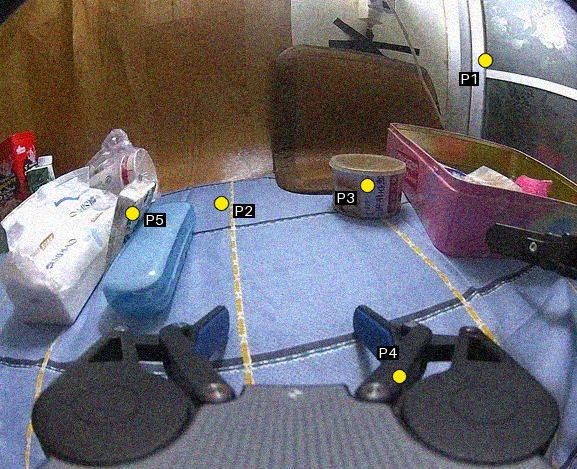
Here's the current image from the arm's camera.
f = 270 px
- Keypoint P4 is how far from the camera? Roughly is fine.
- 6 cm
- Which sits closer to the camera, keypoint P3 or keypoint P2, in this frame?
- keypoint P3
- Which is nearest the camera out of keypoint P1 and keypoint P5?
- keypoint P5
